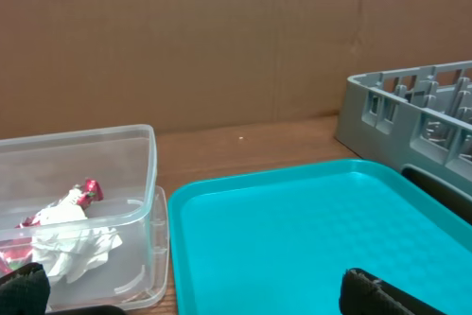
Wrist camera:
In camera coordinates, the red wrapper has a depth of 252 millimeters.
For the fingers to line up with the red wrapper, the hand should shift 154 millimeters to the left.
